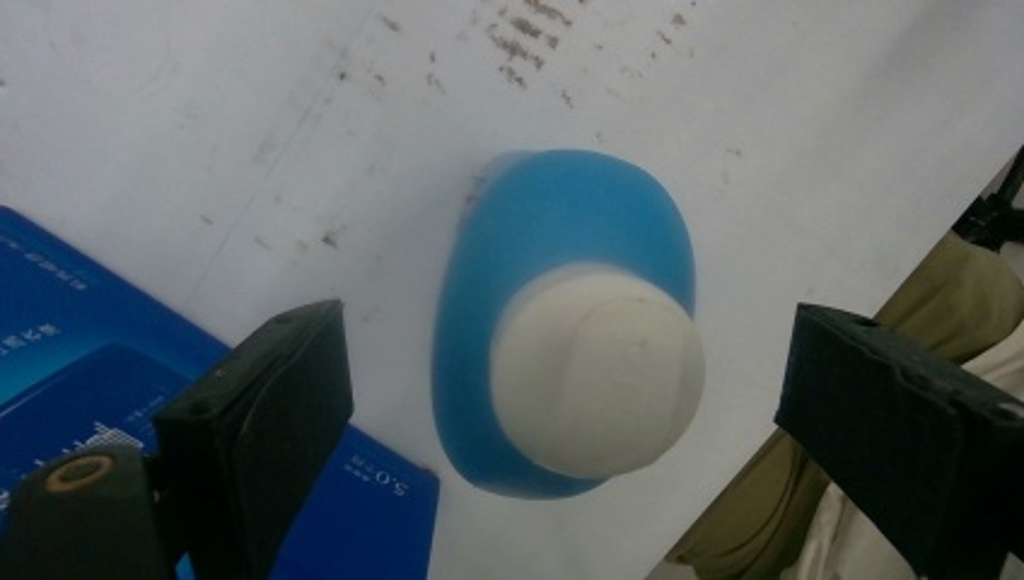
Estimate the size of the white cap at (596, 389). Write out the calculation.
Real size ~ 3.1 cm
Edge pixels: (596, 267), (596, 477)
Size in the image = 477 - 267 = 210 px
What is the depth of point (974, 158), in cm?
27.0
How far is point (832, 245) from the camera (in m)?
0.274
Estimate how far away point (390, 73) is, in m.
0.240
